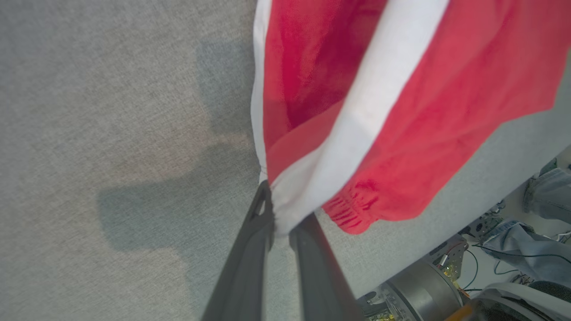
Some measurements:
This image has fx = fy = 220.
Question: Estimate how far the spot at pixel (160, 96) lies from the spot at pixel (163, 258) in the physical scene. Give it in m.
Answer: I'd say 0.11 metres.

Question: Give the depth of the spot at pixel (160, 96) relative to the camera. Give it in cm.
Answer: It's about 13 centimetres away.

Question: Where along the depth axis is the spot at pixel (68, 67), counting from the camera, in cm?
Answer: Its depth is about 11 centimetres.

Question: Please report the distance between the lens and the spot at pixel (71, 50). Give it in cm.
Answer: I'd estimate 11 centimetres.

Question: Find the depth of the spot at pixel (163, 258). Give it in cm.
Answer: I'd say 15 centimetres.

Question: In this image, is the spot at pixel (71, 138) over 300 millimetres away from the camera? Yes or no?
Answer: no

